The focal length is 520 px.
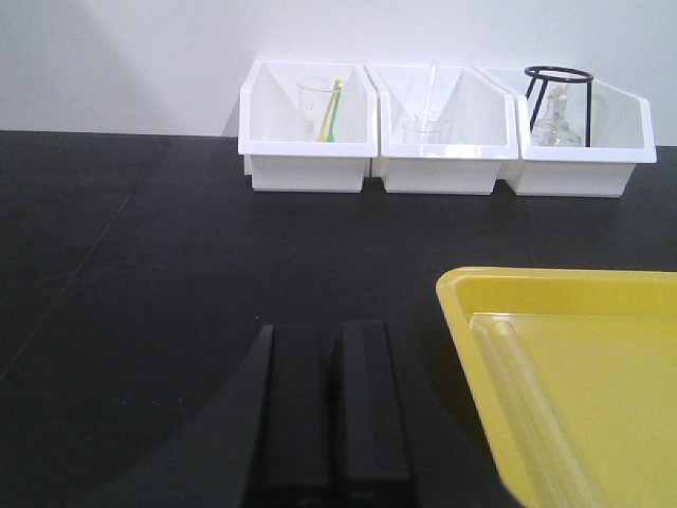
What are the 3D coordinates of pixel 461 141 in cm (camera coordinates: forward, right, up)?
(71.3, 18.4, 12.3)

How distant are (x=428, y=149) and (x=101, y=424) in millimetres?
421

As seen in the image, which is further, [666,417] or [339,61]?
[339,61]

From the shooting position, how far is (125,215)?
0.546 metres

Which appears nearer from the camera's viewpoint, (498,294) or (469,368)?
(469,368)

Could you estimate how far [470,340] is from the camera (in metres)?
0.340

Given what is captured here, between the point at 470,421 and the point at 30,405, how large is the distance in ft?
0.869

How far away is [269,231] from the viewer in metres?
0.527

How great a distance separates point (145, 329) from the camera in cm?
38.4

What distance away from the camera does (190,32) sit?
0.725 meters

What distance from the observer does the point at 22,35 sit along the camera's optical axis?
71.5 cm

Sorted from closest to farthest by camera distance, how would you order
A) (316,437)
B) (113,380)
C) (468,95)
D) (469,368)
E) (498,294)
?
(316,437), (469,368), (113,380), (498,294), (468,95)

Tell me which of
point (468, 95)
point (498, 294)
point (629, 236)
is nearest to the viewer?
point (498, 294)

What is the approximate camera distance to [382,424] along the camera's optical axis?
80 millimetres

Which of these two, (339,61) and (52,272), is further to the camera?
(339,61)

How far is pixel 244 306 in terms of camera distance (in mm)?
412

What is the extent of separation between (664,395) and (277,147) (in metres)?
0.407

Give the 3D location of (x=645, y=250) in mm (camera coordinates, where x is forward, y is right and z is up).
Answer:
(524, 318, -19)

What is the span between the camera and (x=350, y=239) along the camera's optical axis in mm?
518

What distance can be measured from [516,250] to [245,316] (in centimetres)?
27.6

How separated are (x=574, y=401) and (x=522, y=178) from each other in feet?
1.106

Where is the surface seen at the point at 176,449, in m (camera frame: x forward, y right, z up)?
(0.072, -0.021, -0.030)

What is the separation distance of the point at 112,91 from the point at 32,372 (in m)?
0.522
